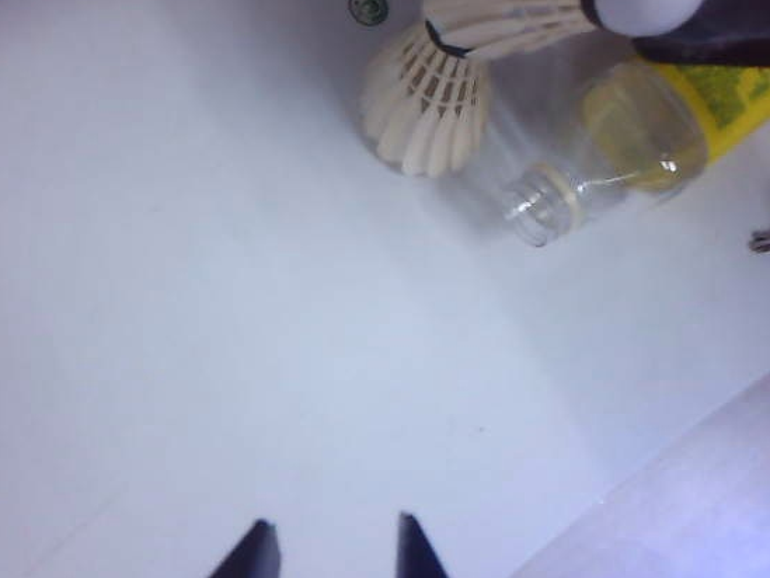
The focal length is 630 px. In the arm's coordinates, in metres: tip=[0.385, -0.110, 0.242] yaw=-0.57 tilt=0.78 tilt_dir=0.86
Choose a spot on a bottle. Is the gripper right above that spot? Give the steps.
Bottle: at (647, 125)
Spot straight below the gripper: (318, 485)
Gap right in the image: about 0.120 m
Gap up in the image: about 0.140 m
Image right, in the arm's axes = (cos(yaw), sin(yaw)) = (cos(-0.57), sin(-0.57)) = (0.842, -0.540)
Image up, in the arm's axes = (-sin(yaw), cos(yaw)) = (0.540, 0.842)
Move = gap right * image right + gap up * image up = 0.120 * (0.842, -0.540) + 0.140 * (0.540, 0.842) = (0.177, 0.053) m
Target = tip + move = (0.385, -0.110) + (0.177, 0.053) = (0.562, -0.057) m
Length of the move = sqrt(0.177^2 + 0.053^2) = 0.185 m
Lined up (within 0.02 m)? 0.185 >= 0.02, so no
